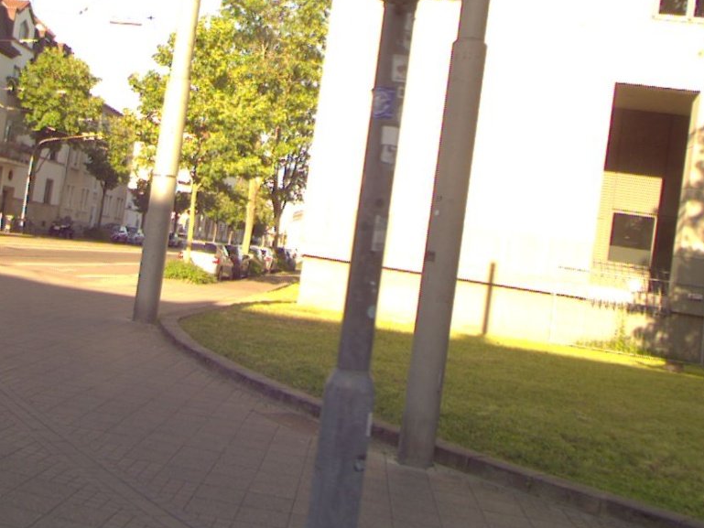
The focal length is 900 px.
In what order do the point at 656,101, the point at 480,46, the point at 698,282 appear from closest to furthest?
the point at 480,46 < the point at 698,282 < the point at 656,101

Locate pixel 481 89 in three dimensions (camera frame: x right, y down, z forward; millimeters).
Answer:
(976, -1311, 7261)

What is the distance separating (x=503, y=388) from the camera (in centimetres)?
1217

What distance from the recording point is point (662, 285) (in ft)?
91.7

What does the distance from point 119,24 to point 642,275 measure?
65.0 feet

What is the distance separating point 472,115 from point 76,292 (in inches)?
527

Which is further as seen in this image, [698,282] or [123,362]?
[698,282]

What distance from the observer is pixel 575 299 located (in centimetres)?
2384

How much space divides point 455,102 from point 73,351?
5.50 metres

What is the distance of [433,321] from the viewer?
23.8 ft

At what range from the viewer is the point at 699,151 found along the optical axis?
23.7m

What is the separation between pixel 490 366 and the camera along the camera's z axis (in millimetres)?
14713

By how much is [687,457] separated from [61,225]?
54.2m

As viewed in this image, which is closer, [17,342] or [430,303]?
[430,303]

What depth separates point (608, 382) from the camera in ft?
48.7

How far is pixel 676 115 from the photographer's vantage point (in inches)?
1100

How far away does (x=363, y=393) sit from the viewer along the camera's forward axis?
32.1 ft

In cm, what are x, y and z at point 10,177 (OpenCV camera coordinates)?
(-2194, -530, 5529)

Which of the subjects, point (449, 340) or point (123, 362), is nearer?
point (449, 340)

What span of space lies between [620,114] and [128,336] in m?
19.4

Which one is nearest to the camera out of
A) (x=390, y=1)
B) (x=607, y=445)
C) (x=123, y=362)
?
(x=390, y=1)

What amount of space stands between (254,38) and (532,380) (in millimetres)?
33300

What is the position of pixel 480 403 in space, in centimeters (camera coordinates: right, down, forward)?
(138, 149, 1071)
